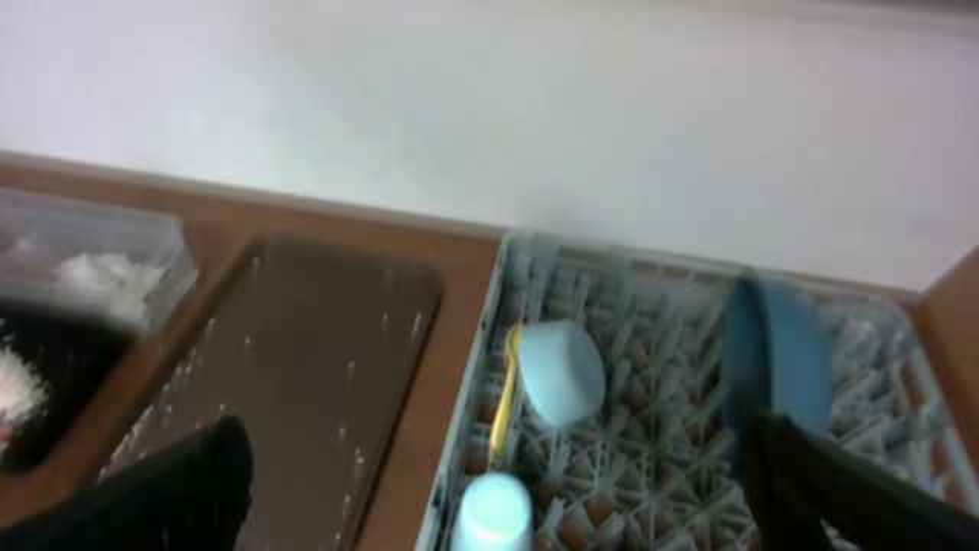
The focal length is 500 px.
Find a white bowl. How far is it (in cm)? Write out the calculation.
Pixel: (562, 369)
Opposite edges: (546, 324), (577, 420)
Size in pixels = sqrt((577 - 546)**2 + (420 - 324)**2) = 101 px
Real size ~ 10.3 cm
Distance from the camera = focal length * real size / size in pixels = 500 * 10.3 / 101 = 51.0 cm
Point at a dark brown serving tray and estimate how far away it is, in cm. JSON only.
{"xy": [297, 361], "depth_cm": 61.9}
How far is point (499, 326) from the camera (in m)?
0.649
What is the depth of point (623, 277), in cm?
65.7
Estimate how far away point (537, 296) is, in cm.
67.7
